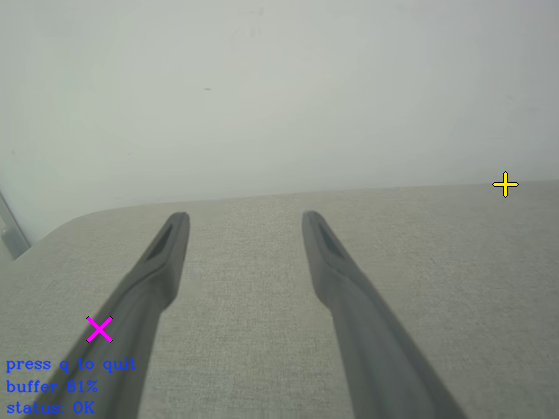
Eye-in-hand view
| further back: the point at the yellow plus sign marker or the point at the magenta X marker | point at the yellow plus sign marker |
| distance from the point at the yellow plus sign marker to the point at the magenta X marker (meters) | 0.533 |
